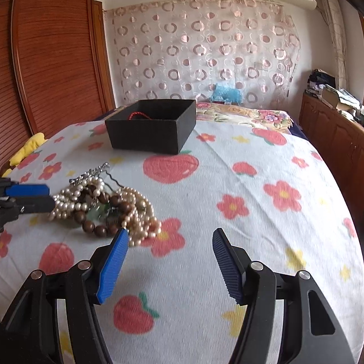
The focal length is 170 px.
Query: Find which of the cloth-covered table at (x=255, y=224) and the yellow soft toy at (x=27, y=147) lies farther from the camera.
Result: yellow soft toy
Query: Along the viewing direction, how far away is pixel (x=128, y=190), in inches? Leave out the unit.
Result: 8
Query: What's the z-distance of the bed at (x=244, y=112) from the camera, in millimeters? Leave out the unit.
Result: 1208
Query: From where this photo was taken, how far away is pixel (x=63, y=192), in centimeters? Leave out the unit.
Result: 18
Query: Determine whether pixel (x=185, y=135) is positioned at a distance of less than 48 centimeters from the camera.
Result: yes
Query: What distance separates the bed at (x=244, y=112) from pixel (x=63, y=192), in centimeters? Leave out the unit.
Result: 133
